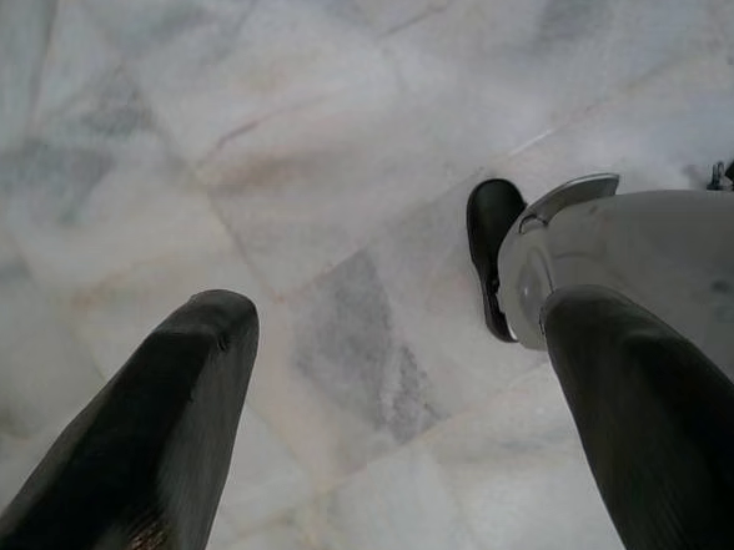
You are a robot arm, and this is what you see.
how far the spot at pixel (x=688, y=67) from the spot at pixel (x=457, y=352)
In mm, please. 415
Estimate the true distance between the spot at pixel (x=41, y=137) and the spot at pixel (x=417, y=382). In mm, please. 577
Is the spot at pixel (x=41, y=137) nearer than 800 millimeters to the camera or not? Yep.
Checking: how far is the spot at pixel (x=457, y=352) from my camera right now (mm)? 638
